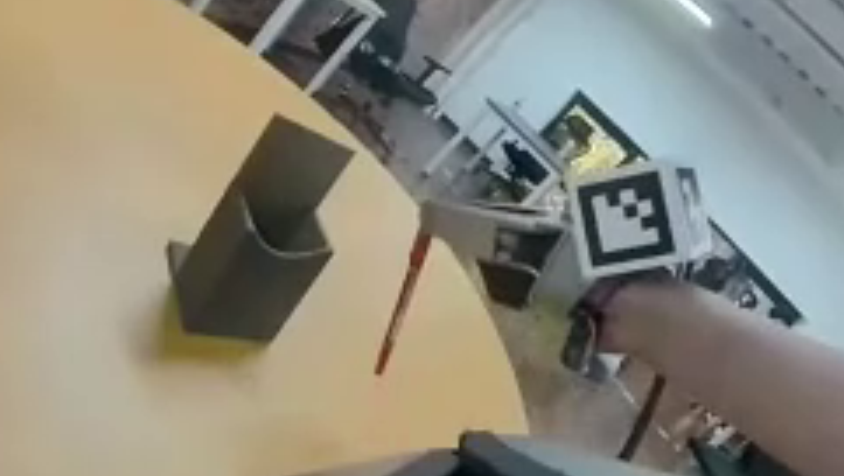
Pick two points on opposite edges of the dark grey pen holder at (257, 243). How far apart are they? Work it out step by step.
Actual size ≈ 8.7 cm
Edge pixels: (217, 204), (316, 276)
Size in pixels = √((316 − 217)² + (276 − 204)²) = 122 px
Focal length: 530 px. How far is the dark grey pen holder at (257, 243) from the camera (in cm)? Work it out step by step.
Depth = focal length × actual size / size in pixels = 530 × 8.7 / 122 = 37.8 cm
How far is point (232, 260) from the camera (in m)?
0.34
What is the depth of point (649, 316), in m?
0.32
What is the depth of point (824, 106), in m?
3.71
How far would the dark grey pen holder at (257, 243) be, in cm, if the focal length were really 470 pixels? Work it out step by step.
Depth = focal length × actual size / size in pixels = 470 × 8.7 / 122 = 33.5 cm
